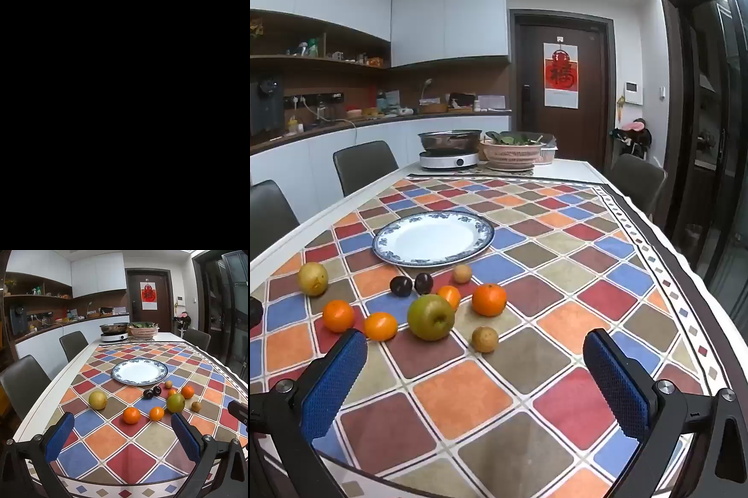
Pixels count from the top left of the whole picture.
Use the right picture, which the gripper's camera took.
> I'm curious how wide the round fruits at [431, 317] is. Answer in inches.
about 1.9 in
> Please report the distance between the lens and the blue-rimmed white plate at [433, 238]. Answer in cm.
about 47.3 cm
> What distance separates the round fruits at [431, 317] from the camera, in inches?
about 9.8 in
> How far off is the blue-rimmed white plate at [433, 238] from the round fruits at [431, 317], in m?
about 0.243 m
